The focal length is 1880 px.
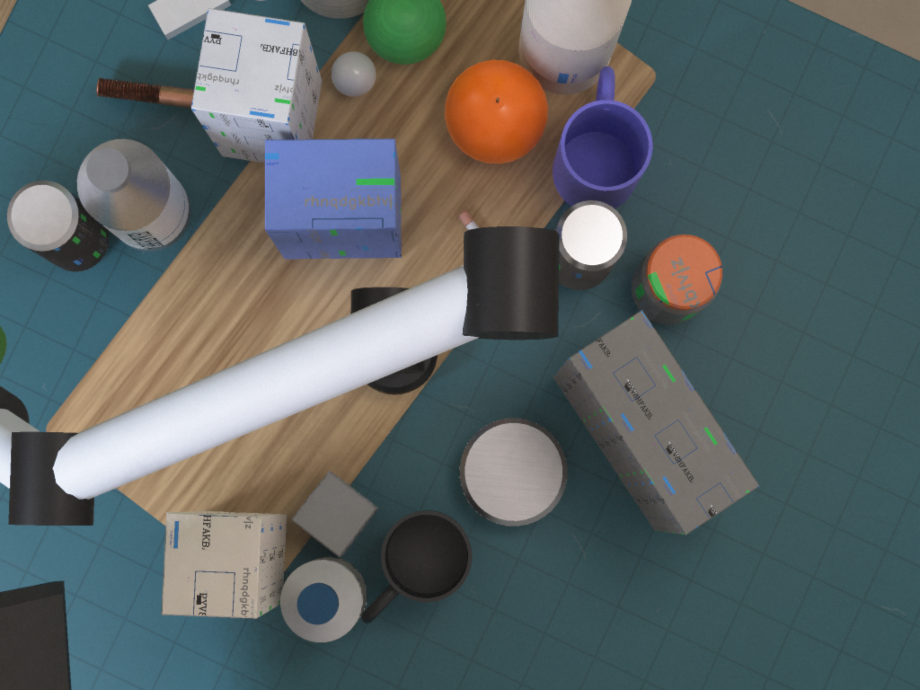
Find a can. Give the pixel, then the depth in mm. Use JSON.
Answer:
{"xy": [589, 243], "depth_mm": 1393}

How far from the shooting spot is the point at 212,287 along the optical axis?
152.0cm

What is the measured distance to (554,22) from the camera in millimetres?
1343

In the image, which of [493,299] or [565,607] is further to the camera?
[565,607]

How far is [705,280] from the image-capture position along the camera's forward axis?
1415 millimetres

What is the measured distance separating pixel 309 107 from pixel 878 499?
552 millimetres

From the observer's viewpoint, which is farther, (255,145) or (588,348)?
(255,145)

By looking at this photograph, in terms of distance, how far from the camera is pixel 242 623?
1.500 meters

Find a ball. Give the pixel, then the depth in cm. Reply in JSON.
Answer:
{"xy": [353, 74], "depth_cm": 149.9}

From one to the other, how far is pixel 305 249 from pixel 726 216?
0.345 meters

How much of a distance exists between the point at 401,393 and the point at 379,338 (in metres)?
0.444

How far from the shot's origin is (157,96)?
1.509 metres

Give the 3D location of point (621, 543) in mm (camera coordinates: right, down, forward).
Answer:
(129, 159, 1508)

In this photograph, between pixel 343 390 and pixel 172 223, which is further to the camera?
pixel 172 223

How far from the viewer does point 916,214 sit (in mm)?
1531

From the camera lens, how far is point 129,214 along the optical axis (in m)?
1.380

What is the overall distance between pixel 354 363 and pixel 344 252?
1.417 feet

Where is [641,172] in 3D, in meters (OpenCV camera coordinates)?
(0.137, -0.130, 1.417)

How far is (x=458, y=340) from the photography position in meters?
1.044
